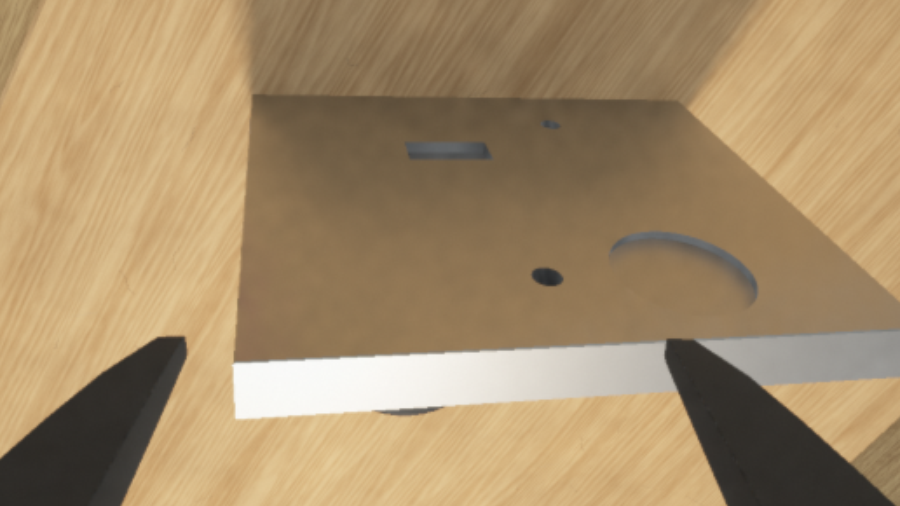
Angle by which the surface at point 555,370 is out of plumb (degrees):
90
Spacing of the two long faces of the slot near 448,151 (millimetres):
16
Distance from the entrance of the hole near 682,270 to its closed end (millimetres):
3
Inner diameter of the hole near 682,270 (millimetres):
49
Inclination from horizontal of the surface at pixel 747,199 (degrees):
90
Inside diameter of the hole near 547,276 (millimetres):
10
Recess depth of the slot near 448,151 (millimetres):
5
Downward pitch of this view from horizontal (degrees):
54
